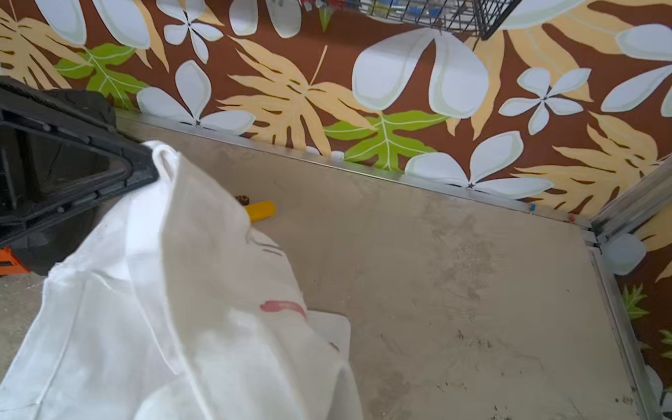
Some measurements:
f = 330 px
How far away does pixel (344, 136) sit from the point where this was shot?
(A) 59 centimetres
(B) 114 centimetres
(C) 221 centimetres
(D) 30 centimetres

(A) 59 centimetres

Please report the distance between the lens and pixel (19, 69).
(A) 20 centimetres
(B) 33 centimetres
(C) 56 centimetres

(C) 56 centimetres

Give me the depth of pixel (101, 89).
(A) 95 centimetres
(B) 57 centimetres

(B) 57 centimetres

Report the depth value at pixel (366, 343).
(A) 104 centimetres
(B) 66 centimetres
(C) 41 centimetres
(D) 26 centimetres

(C) 41 centimetres

